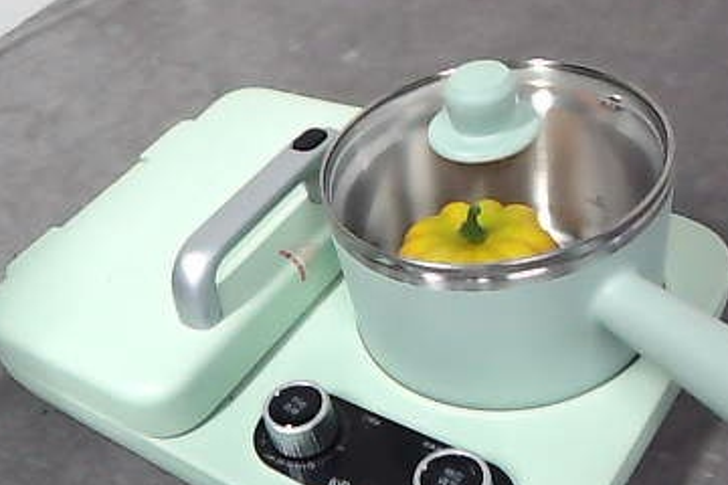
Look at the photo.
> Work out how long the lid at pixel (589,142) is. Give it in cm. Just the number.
15.2
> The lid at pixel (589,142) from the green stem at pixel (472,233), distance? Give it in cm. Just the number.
6.7
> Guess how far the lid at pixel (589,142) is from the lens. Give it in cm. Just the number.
42.4
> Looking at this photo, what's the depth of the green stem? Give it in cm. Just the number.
43.4
